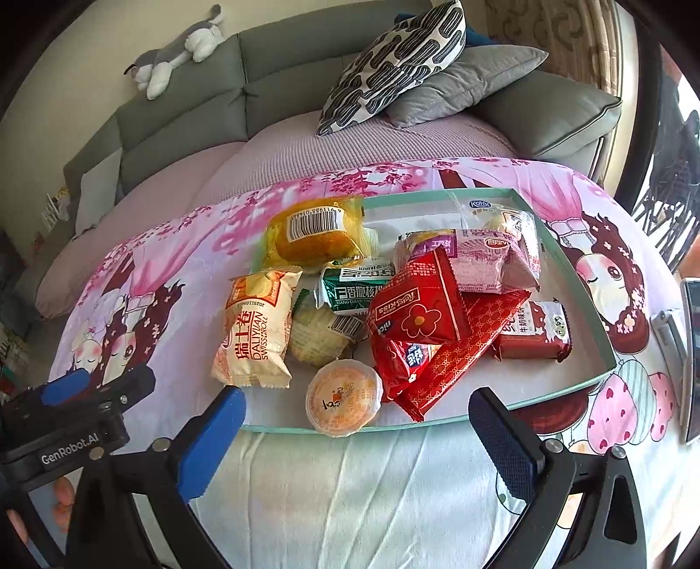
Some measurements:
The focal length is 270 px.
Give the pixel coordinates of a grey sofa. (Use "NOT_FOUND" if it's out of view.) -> (x=183, y=117)
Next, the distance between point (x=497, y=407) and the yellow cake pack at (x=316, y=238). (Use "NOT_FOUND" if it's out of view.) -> 177 mm
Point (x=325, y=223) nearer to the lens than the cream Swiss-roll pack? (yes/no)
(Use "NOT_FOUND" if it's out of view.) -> No
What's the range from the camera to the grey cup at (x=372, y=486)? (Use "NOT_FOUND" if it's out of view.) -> NOT_FOUND
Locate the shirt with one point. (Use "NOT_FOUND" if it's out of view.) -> NOT_FOUND
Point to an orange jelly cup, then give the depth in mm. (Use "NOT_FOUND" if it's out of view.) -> (x=344, y=396), 150 mm
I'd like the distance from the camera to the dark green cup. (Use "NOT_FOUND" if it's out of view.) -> NOT_FOUND
